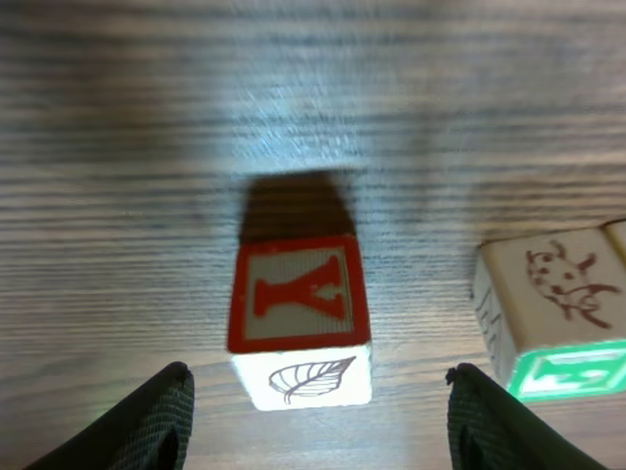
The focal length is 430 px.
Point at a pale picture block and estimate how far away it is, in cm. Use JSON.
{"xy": [573, 327], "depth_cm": 8.9}
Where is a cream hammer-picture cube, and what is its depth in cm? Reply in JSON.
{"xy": [298, 333], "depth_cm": 8.5}
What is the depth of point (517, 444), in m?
0.063
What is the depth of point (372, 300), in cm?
12.4
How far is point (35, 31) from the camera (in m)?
0.065
